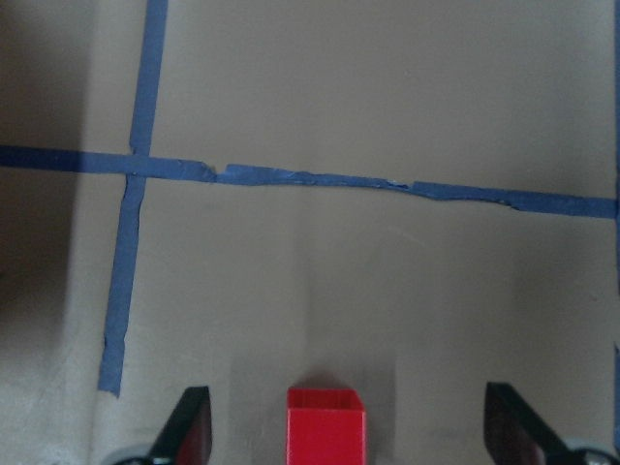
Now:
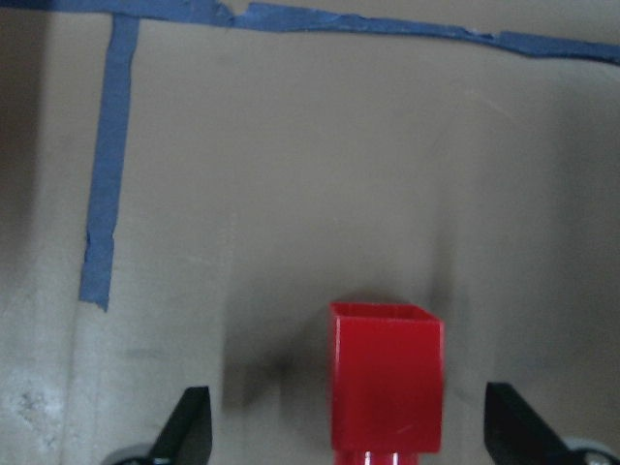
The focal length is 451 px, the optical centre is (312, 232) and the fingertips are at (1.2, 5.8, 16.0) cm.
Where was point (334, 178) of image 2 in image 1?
[290, 293]
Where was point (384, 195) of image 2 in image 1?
[328, 304]
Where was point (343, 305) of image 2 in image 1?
[298, 391]
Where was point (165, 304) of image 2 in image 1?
[163, 392]
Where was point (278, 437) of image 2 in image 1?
out of view
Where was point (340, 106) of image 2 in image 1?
[294, 239]
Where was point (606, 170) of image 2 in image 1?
[497, 284]
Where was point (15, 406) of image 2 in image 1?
out of view
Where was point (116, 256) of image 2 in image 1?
[126, 355]
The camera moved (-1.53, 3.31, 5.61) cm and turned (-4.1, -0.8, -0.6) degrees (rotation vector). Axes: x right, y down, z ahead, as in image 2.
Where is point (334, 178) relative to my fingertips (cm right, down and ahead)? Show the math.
Same point in image 1: (290, 293)
Lens distortion: small
With the camera's turn undone = (290, 293) rotated by (4.1, 0.8, 0.6) degrees = (296, 260)
Disparity in y = 260 - 178 = 82 px
Pixels from centre = 260 - 232 = 28 px
Depth = (focal length * move down - pixels from centre * move ahead) / disparity = (451 * 3.31 - 28 * 5.61) / 82 = (1492.81 - 157.08) / 82 = 1335.73 / 82 = 16.3 cm
Right of the camera = (x - centre x) * depth / focal length = (334 - 312) * 16.3 / 451 = 0.8 cm
Down from the camera = (y - centre y) * depth / focal length = (178 - 232) * 16.3 / 451 = -2.0 cm
Offset = (right, down, depth) - fingertips = (0.8, -2.0, 16.3) - (1.2, 5.8, 16.0) = (-0.4, -7.8, 0.3) cm
Would closing now pinch that exact spot? no
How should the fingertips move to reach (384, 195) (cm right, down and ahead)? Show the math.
Same point in image 1: (328, 304)
Lens distortion: small
With the camera's turn undone = (328, 304) rotated by (4.1, 0.8, 0.6) degrees = (334, 271)
Disparity in y = 271 - 195 = 76 px
Pixels from centre = 271 - 232 = 39 px
Depth = (focal length * move down - pixels from centre * move ahead) / disparity = (451 * 3.31 - 39 * 5.61) / 76 = (1492.81 - 218.79) / 76 = 1274.02 / 76 = 16.8 cm
Right of the camera = (x - centre x) * depth / focal length = (384 - 312) * 16.8 / 451 = 2.7 cm
Down from the camera = (y - centre y) * depth / focal length = (195 - 232) * 16.8 / 451 = -1.4 cm
Offset = (right, down, depth) - fingertips = (2.7, -1.4, 16.8) - (1.2, 5.8, 16.0) = (1.5, -7.2, 0.8) cm
Would closing now pinch that exact spot? no
